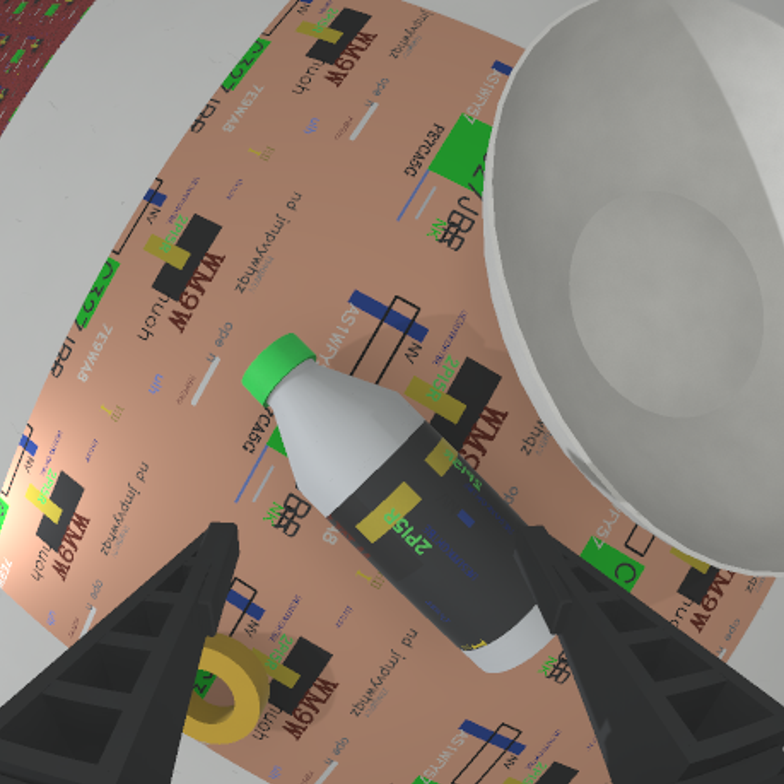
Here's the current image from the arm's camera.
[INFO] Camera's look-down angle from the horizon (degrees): 86°
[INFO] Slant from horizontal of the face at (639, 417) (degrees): 39°
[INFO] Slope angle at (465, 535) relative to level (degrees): 19°
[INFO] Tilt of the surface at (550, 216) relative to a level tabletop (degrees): 45°
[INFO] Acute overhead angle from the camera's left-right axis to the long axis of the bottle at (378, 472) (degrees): 45°
